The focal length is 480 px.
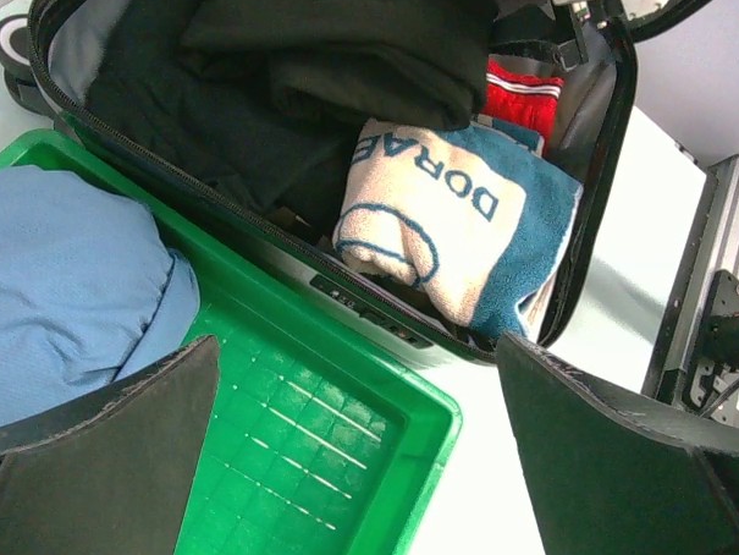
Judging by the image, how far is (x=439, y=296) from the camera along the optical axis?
0.340 metres

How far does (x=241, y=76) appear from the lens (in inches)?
13.16

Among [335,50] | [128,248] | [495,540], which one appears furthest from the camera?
[495,540]

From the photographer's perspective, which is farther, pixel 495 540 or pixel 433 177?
pixel 495 540

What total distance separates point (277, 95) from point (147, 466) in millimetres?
281

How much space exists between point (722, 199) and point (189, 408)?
78.8 centimetres

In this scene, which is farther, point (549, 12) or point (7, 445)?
point (549, 12)

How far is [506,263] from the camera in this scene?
35.6 cm

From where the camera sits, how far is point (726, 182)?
2.267 feet

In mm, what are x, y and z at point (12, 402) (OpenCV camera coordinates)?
(-176, 62, 229)

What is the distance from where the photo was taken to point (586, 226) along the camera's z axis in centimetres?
39.5

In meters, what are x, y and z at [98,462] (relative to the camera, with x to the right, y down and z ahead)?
(-0.047, 0.032, 0.080)

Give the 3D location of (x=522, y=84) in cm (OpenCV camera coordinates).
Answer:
(15.4, -19.5, 48.6)

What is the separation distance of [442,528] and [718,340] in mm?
404

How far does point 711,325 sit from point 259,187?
0.557 metres

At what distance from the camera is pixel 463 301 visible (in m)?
0.342

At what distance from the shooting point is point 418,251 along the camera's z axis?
33.5 centimetres

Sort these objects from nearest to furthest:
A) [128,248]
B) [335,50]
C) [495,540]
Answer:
[128,248] → [335,50] → [495,540]

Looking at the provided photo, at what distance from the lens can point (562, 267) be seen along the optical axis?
382 mm

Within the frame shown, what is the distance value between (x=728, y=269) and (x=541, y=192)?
40.4 cm

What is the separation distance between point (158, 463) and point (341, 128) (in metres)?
0.297

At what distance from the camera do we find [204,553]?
0.327m
